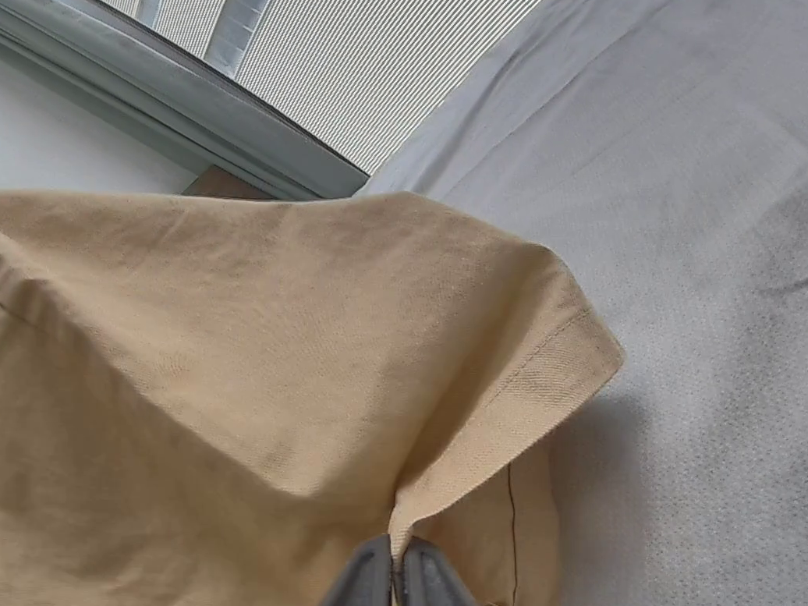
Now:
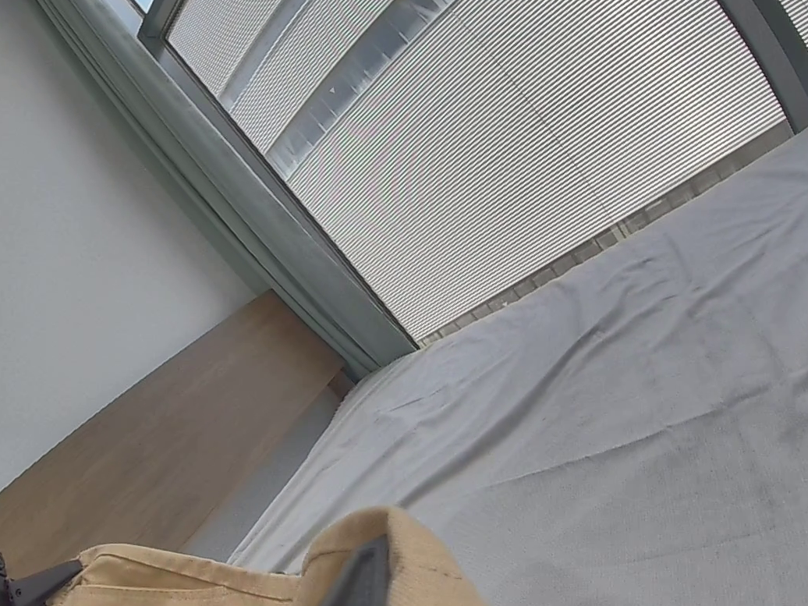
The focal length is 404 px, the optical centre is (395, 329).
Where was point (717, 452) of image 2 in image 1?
[640, 54]
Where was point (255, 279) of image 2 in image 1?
[196, 161]
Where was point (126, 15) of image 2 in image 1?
out of view
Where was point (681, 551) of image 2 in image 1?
[619, 137]
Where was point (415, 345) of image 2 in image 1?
[371, 177]
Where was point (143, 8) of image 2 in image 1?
out of view
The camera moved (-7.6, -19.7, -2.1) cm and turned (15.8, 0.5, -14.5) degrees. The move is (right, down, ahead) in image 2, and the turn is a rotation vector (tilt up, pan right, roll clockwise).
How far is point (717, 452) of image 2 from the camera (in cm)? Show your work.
In image 1: (640, 54)
Lens distortion: too large to triangulate
Estimated depth ≈ 30.3 cm
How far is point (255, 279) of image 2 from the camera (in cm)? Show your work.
In image 1: (196, 161)
Lens distortion: too large to triangulate
Estimated depth ≈ 142.8 cm
